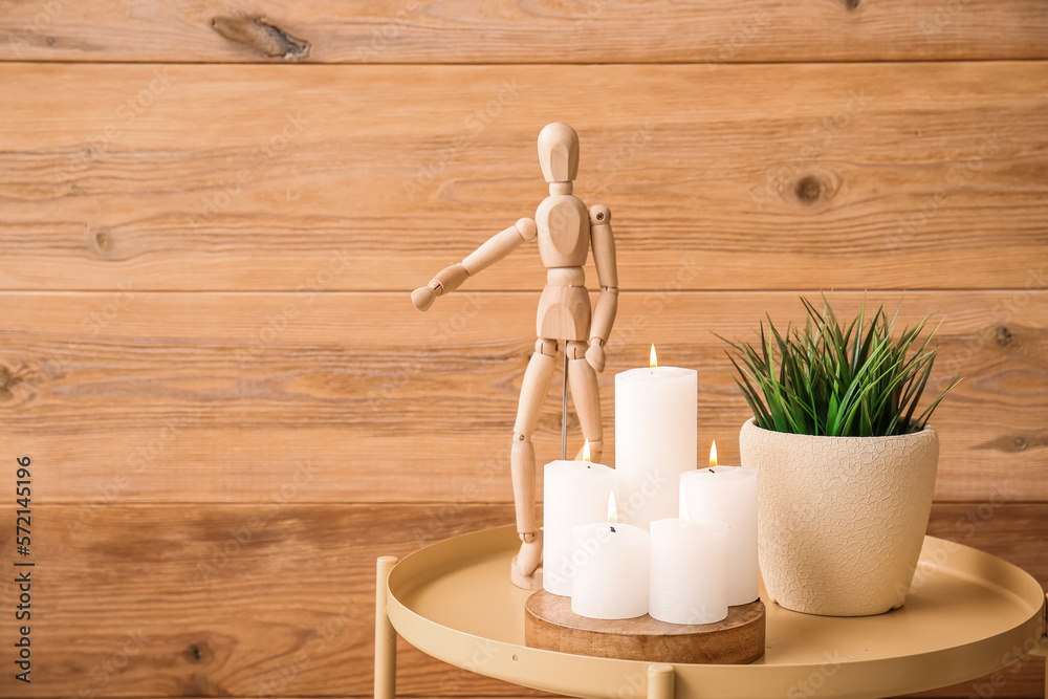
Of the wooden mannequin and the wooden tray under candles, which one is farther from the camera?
the wooden mannequin
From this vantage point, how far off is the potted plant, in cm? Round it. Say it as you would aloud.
ninety centimetres
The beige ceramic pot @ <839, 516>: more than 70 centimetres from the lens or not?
yes
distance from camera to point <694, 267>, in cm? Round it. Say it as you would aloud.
one hundred twenty-eight centimetres
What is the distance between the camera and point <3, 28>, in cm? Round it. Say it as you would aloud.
one hundred twenty-six centimetres
